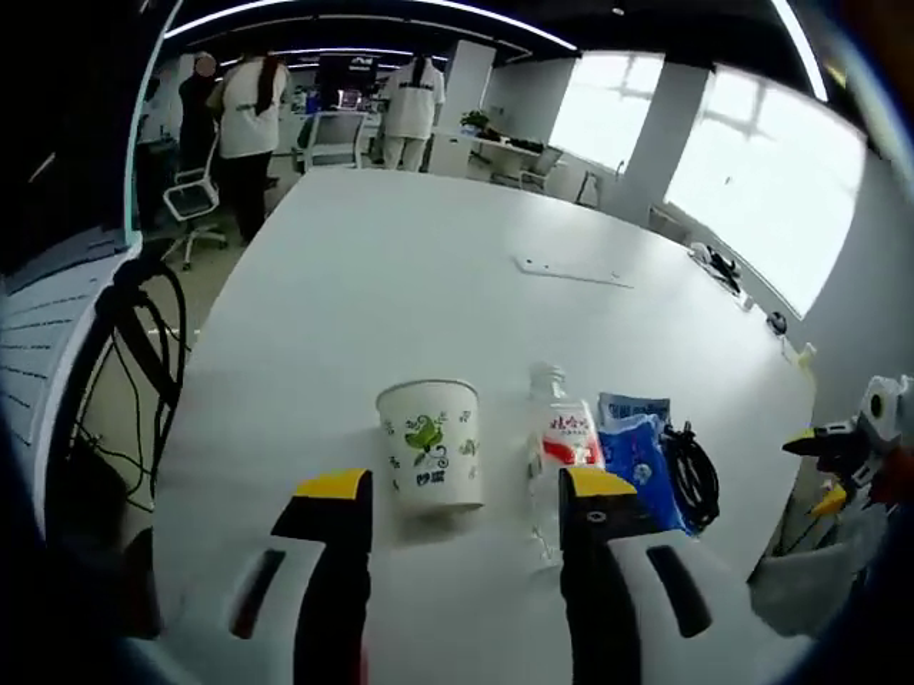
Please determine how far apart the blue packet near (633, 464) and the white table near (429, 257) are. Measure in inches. 15.0 in
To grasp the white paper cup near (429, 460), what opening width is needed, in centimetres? 5.6 cm
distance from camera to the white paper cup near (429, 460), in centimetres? 16.0 cm
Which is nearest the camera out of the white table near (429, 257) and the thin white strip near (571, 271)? the white table
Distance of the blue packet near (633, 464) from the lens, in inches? 8.5 in
